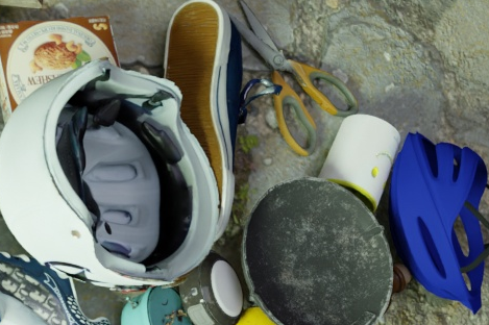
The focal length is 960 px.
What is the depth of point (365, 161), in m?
1.179
